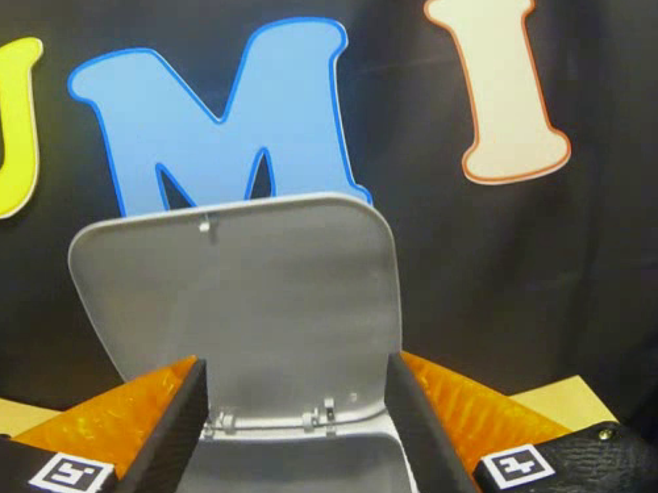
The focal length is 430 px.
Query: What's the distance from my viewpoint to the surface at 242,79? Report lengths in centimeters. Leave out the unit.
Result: 44.8
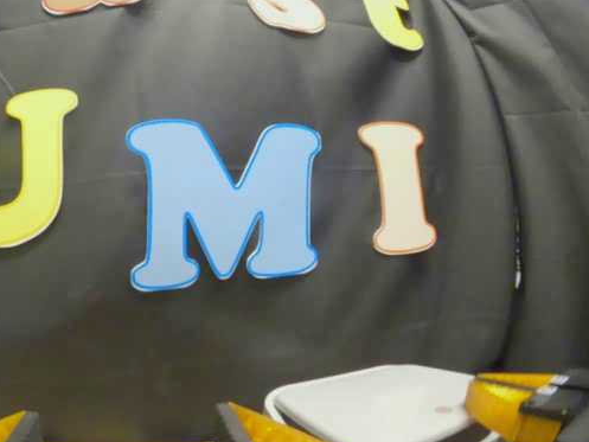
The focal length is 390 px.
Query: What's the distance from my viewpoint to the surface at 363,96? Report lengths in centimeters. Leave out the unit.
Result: 62.7
